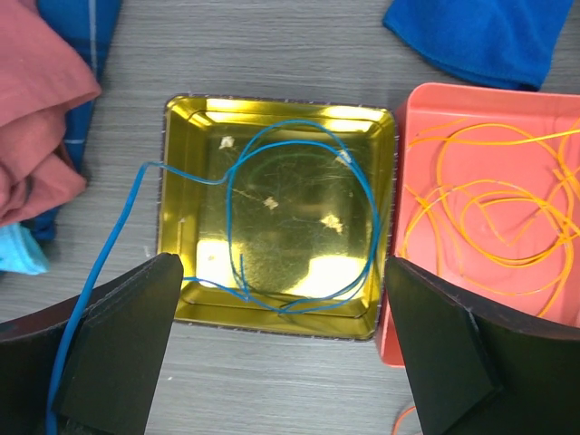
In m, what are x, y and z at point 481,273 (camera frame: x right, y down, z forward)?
(0.164, 0.046, 0.304)

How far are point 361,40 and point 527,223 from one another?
209mm

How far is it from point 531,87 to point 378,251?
0.177 m

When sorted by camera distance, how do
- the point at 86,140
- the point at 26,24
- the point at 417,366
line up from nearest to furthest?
the point at 417,366 → the point at 26,24 → the point at 86,140

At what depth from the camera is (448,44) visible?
10.59 inches

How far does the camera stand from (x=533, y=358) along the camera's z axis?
0.198 ft

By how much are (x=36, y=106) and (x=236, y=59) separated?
15.6 cm

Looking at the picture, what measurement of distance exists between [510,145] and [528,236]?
0.078 metres

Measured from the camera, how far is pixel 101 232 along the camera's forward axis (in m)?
0.321

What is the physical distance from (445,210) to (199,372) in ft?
0.859

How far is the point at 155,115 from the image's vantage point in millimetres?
311

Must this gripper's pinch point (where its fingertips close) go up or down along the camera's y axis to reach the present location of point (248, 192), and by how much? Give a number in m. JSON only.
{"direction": "up", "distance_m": 0.041}

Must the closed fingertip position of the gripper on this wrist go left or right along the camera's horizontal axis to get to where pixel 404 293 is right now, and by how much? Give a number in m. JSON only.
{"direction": "right", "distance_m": 0.044}

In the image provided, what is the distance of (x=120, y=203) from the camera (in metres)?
0.318

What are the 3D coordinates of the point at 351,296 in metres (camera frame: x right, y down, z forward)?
(0.052, 0.067, 0.307)

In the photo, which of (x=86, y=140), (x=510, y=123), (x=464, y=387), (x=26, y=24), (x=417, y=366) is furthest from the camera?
(x=86, y=140)

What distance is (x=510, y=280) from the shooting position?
0.303 meters

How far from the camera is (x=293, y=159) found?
303 mm

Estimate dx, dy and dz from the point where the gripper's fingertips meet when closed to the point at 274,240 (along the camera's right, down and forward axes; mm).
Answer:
(-11, 0, 159)

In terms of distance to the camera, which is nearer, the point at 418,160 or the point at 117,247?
the point at 418,160

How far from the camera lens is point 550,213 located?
0.297 meters

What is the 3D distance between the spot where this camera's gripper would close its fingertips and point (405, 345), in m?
0.057

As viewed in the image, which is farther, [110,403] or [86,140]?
[86,140]

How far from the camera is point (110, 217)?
1.048ft

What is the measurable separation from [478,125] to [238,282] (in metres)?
0.242

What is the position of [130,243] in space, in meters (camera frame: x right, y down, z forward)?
(-0.145, 0.022, 0.320)

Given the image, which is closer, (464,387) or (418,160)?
(464,387)
